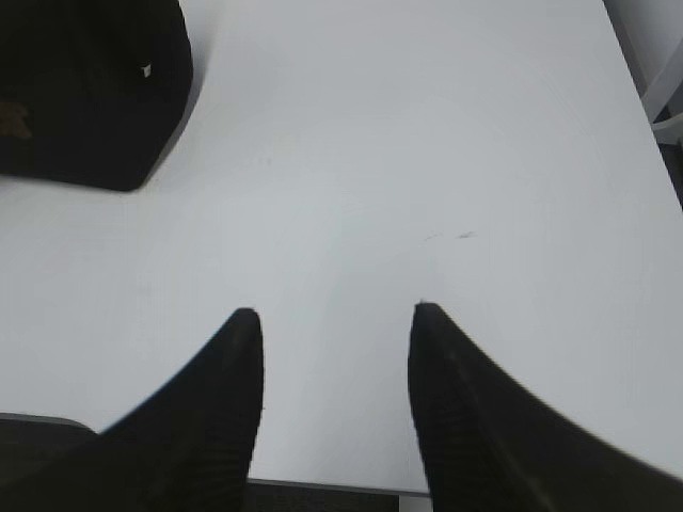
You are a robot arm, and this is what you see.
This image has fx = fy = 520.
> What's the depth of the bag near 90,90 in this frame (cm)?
32.9
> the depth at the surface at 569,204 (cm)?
41.9
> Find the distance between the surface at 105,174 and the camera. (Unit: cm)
39.2
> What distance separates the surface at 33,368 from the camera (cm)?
33.3
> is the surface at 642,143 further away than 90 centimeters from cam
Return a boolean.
False
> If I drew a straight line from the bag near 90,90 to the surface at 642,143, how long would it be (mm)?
437
